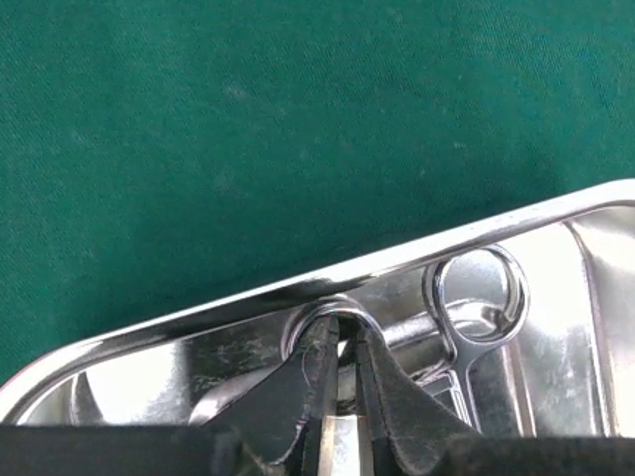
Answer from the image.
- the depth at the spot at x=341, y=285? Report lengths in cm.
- 14.0 cm
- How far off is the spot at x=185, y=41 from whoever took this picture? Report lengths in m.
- 0.133 m
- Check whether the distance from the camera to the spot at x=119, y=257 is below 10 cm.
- no
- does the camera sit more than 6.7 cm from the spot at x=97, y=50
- yes
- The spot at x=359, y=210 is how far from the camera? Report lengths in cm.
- 14.6 cm
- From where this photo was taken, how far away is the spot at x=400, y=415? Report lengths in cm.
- 8.6 cm
